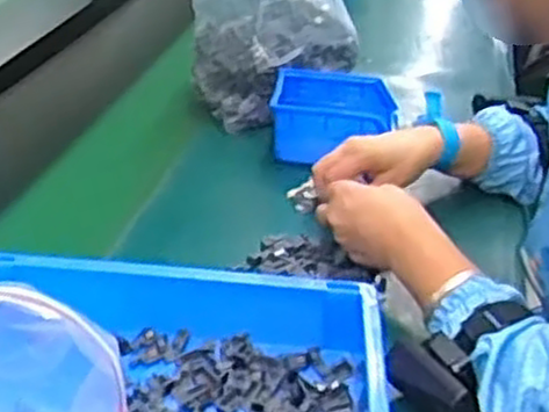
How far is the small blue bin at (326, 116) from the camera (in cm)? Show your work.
Endpoints: (271, 116), (397, 116)
Real span ≈ 14.3 cm
Span in the image = 397 - 271 = 126 px
Focal length ≈ 880 px
Distance = focal length · real span / span in the image = 880 · 14.3 / 126 = 99.9 cm
